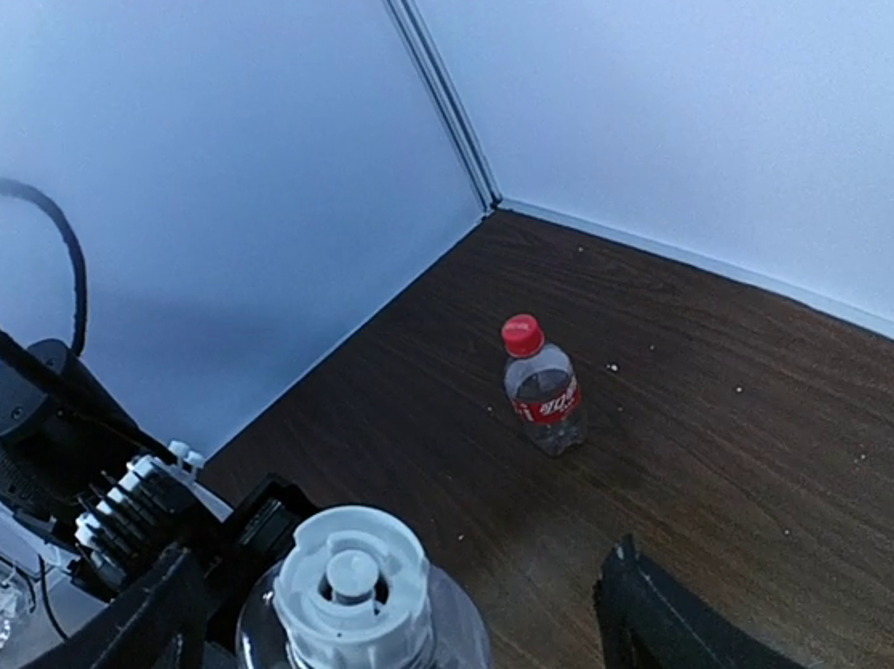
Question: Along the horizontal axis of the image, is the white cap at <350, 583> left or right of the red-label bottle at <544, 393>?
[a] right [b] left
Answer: b

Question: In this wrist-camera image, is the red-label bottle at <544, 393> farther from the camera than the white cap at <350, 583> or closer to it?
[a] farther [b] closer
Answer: a

